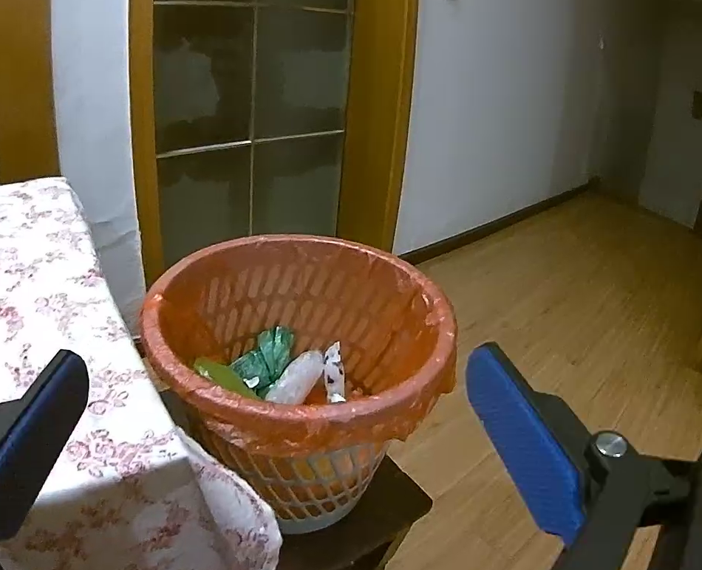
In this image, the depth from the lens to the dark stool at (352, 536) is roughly 0.496 m.
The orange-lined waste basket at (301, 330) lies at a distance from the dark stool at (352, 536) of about 0.272 m.
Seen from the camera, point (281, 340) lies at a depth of 0.555 m.
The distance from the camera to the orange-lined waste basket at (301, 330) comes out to 0.574 m.
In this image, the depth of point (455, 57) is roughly 1.717 m.
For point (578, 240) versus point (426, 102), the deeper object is point (578, 240).
